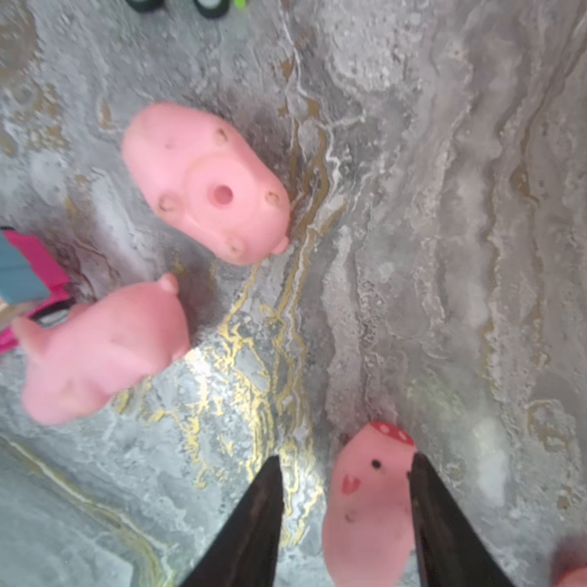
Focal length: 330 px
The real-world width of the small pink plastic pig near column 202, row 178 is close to 0.03 meters.
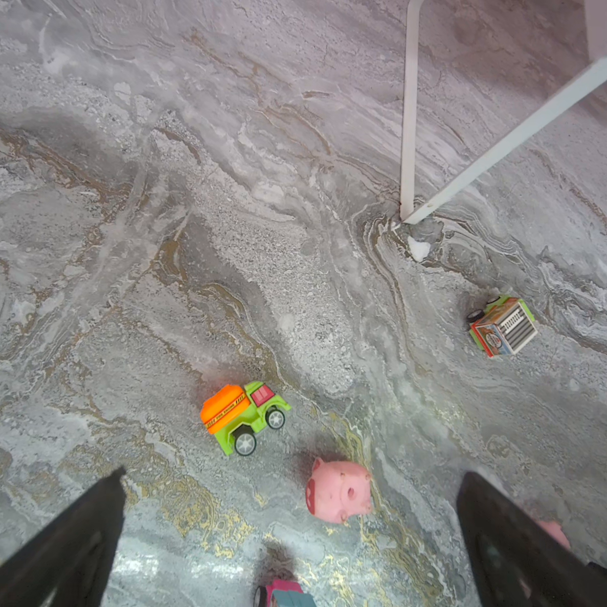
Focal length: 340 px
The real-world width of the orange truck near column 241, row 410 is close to 0.04 meters.
